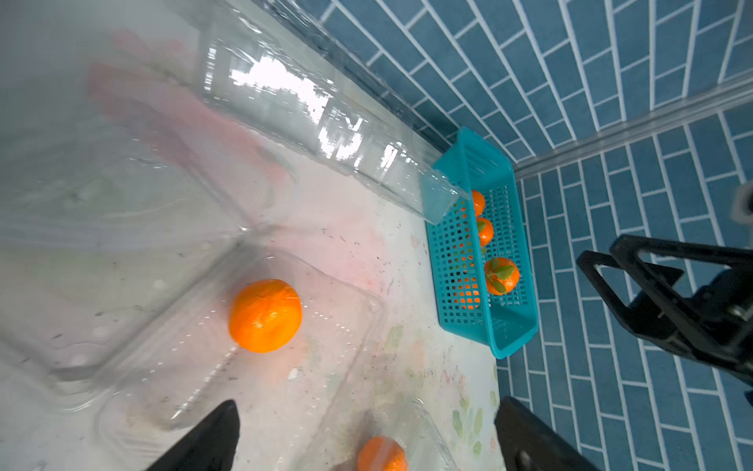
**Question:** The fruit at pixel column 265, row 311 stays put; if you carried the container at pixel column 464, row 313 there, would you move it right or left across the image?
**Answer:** left

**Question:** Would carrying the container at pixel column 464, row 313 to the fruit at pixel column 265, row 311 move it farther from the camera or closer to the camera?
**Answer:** closer

